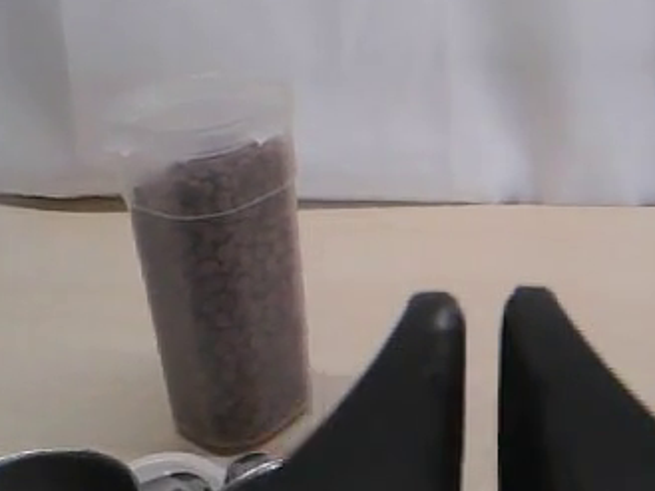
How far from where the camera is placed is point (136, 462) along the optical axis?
496 mm

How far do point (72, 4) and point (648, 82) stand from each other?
42.3 centimetres

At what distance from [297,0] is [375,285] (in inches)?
8.61

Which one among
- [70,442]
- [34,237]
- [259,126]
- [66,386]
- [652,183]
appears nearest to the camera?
[259,126]

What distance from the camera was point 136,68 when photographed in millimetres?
755

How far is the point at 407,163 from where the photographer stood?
2.425ft

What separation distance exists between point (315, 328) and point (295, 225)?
128 mm

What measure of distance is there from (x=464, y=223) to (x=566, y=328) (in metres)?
0.61

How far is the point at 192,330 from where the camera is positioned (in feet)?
1.57

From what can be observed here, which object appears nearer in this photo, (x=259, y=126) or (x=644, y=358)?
(x=259, y=126)

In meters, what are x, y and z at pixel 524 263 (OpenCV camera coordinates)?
(0.130, 0.013, 0.647)

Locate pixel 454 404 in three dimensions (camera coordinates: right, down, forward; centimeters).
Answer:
(1.2, 1.5, 9.2)

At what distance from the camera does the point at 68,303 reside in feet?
2.18

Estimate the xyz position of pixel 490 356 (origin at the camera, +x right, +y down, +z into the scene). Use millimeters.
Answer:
(91, 63, 553)

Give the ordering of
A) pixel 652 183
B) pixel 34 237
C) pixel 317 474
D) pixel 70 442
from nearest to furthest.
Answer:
pixel 317 474
pixel 70 442
pixel 652 183
pixel 34 237

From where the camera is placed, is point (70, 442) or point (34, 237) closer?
point (70, 442)

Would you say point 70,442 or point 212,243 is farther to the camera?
point 70,442

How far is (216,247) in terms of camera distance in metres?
0.45

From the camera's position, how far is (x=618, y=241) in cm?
65.8

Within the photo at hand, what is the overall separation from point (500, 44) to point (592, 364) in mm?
608

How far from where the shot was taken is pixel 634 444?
8.0 cm

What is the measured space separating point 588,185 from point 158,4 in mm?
344

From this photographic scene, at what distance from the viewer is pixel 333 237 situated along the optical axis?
2.330 ft
